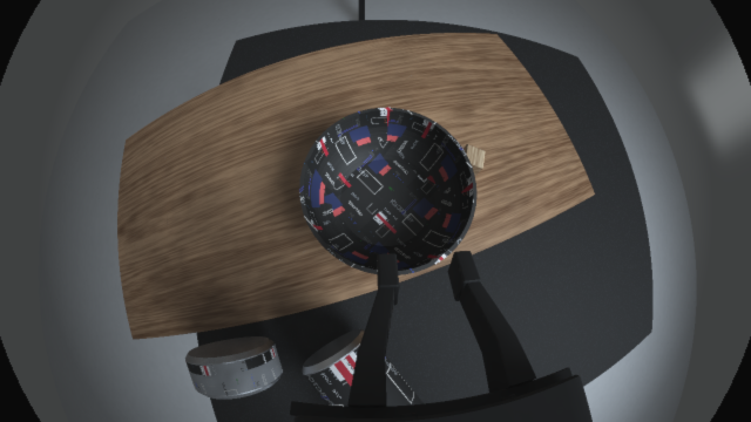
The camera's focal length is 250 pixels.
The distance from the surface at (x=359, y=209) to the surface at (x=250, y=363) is 0.167m.
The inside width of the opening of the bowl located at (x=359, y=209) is 0.135m.
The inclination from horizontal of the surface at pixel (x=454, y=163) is 78°.
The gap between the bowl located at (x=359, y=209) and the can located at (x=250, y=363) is 0.096m.
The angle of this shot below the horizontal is 76°.
